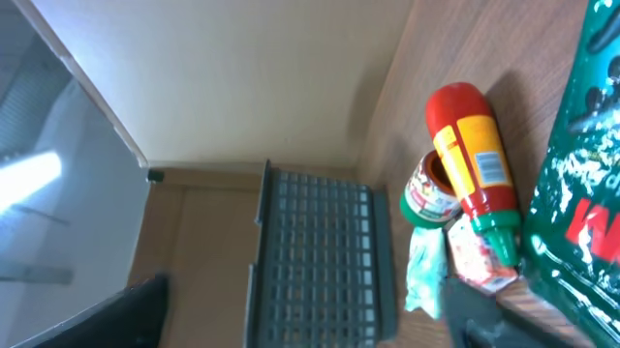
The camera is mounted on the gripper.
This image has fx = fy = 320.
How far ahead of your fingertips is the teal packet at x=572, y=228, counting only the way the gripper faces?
0.102 meters
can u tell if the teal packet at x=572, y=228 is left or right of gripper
right
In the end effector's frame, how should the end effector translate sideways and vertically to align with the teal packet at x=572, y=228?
right by 0.175 meters, then down by 0.048 meters
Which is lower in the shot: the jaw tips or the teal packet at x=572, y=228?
the jaw tips
